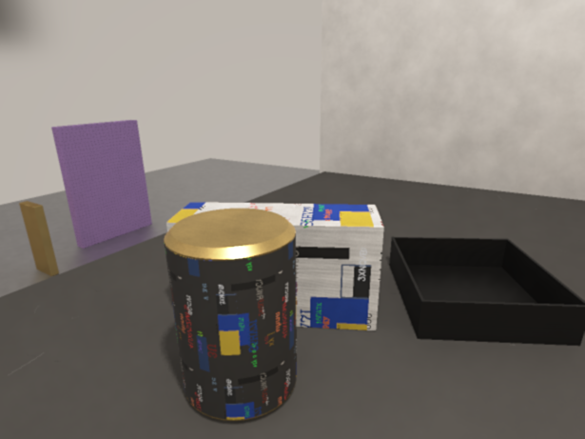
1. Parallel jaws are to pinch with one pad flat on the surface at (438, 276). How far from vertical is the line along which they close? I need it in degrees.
0 degrees
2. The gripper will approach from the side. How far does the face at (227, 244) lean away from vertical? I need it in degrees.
88 degrees
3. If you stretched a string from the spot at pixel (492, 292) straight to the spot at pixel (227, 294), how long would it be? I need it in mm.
274 mm
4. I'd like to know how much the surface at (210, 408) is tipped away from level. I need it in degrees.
90 degrees
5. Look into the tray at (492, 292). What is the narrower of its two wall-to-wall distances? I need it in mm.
112 mm
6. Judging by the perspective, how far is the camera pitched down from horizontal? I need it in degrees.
19 degrees
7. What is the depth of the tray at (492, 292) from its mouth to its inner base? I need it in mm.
31 mm
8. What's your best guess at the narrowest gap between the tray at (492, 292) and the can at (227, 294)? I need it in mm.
100 mm
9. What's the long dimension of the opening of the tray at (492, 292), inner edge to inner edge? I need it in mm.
125 mm
